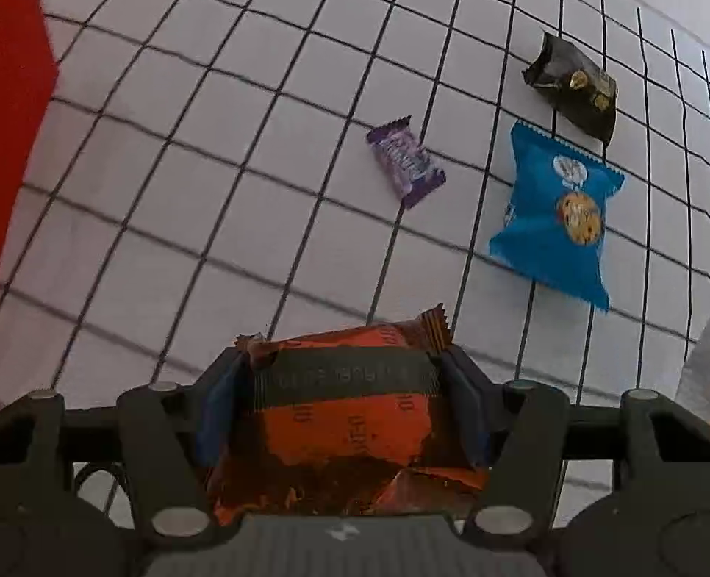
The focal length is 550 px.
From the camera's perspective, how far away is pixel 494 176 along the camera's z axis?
0.907 feet

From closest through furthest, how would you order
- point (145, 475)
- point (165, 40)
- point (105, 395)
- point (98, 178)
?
point (145, 475) < point (105, 395) < point (98, 178) < point (165, 40)

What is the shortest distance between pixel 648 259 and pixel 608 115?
87mm

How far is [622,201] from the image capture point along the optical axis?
11.69 inches

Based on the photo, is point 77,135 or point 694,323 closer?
point 77,135

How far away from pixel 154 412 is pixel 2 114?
0.166 meters

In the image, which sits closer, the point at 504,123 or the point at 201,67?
the point at 201,67

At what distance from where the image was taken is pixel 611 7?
0.356m

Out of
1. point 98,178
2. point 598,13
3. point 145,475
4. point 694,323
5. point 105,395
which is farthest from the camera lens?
point 598,13

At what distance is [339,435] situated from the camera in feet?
0.370

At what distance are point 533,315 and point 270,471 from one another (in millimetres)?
184

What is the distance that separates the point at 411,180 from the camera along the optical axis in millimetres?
255

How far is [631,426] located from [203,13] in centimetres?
27.9

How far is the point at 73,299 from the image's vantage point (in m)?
0.208

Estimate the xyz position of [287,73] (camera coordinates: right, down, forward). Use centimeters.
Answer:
(-3.5, -10.9, 26.3)

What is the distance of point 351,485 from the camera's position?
0.107 metres

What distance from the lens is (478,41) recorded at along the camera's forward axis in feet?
0.997

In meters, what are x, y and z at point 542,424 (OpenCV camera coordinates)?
(0.032, 0.023, 0.088)

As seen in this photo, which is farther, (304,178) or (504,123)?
(504,123)

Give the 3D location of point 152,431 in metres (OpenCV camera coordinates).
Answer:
(-0.032, 0.024, 0.083)

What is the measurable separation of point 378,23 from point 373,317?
0.170m

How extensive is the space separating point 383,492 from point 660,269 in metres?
0.260

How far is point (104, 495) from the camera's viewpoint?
0.190m
